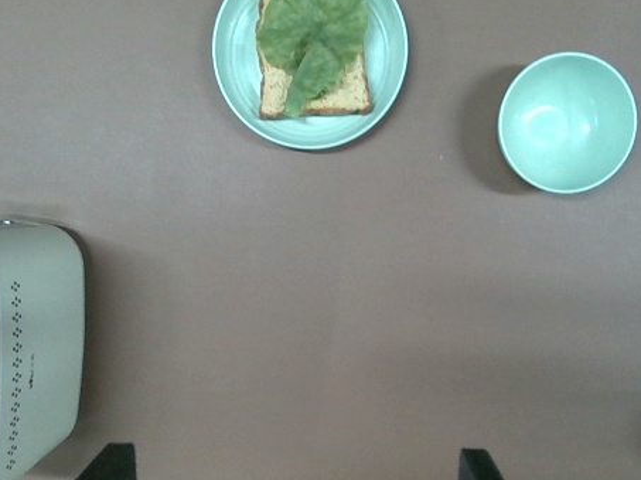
Input: Point <245, 220> is how far from the camera?
a: 119.3 cm
b: 60.3 cm
Output: b
Input: Compute the depth of point <354, 48> in camera coordinates.
a: 56.4 cm
b: 37.9 cm
c: 25.4 cm
d: 17.1 cm
Output: a
Input: Is point <387, 317> less than 100 cm away from where the picture was taken?
a: Yes
b: No
Output: a
Input: How far away from the viewer does point <426, 230> sit?
a: 27.7 cm
b: 12.9 cm
c: 59.7 cm
d: 128.7 cm
Output: c
Input: From the camera, how far is point <113, 3>?
a: 124.0 cm
b: 59.5 cm
Output: b
Input: Compute the depth of point <503, 133> in camera coordinates.
a: 96.6 cm
b: 54.5 cm
c: 304.2 cm
d: 171.5 cm
Output: b
Input: So how far away from us is point <384, 470> in this picture?
a: 134.1 cm
b: 294.9 cm
c: 27.8 cm
d: 61.0 cm
Output: d
